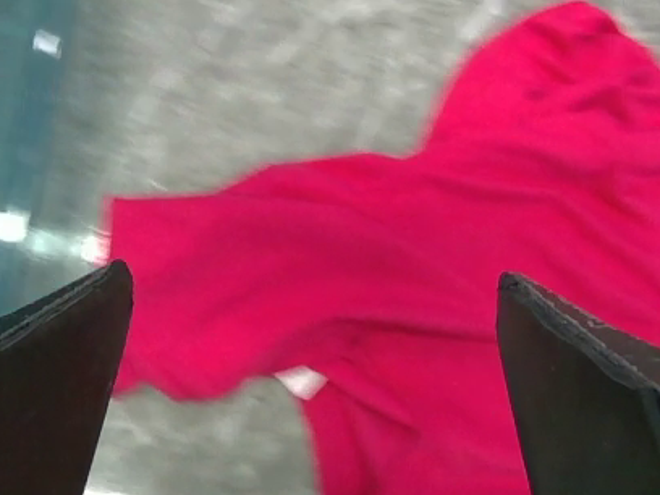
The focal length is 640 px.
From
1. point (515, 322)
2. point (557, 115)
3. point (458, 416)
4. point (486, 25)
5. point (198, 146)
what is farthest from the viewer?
point (486, 25)

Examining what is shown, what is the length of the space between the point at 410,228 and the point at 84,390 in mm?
302

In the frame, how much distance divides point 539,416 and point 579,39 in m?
0.41

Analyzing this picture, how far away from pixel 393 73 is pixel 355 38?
0.123 feet

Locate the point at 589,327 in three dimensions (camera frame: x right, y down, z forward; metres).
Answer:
(0.044, 0.014, 0.107)

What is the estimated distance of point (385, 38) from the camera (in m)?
0.45

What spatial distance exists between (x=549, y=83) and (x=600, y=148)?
59 mm

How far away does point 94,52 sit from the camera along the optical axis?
15.95 inches

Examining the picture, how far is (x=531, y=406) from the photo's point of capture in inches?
4.93

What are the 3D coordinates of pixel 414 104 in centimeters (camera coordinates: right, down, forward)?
(6.0, -10.1, 44.1)

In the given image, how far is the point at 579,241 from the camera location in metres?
0.44

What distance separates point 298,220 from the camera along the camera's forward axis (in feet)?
1.26

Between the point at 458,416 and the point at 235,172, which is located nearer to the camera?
the point at 458,416

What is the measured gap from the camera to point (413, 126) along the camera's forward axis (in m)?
0.44

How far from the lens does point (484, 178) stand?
424 mm

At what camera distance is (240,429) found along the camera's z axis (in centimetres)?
38.4

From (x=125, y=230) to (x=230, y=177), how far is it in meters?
0.08

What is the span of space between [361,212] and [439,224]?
0.177ft

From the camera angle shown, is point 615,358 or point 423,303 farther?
point 423,303

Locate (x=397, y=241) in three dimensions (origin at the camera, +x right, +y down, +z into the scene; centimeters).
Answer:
(4.3, -0.4, 40.1)

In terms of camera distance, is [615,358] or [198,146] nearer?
[615,358]

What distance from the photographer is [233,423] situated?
384 mm

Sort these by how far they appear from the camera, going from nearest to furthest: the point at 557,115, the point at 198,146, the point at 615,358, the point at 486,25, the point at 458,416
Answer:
the point at 615,358 → the point at 458,416 → the point at 198,146 → the point at 557,115 → the point at 486,25
